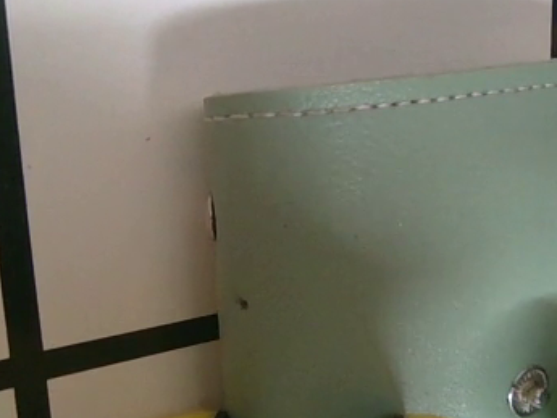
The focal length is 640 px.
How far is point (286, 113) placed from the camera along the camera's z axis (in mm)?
77

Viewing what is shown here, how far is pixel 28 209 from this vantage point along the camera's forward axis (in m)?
0.079

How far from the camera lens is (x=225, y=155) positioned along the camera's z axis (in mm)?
78

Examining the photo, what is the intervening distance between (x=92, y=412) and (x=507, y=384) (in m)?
0.062

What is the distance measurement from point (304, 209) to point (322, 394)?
0.083ft

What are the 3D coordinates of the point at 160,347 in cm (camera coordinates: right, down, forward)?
(-1.6, 1.9, 9.0)

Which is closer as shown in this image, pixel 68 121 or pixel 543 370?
pixel 68 121

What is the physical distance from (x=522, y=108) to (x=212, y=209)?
0.048m

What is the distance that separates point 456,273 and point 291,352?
2.7 cm

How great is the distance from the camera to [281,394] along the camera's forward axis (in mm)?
82

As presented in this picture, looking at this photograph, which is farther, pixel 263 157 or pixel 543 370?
pixel 543 370

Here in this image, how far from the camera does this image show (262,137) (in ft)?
0.250

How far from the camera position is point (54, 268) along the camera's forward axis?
3.21 inches

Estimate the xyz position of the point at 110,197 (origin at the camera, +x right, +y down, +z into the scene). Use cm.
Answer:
(-2.2, -0.1, 8.4)

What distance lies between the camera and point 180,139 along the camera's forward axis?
0.087 metres

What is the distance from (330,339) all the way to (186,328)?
21 millimetres

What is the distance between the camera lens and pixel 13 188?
0.078 metres

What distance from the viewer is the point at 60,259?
8.2 centimetres

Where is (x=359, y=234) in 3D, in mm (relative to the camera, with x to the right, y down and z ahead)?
(11, 3, 83)

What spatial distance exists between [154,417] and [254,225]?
0.111 ft
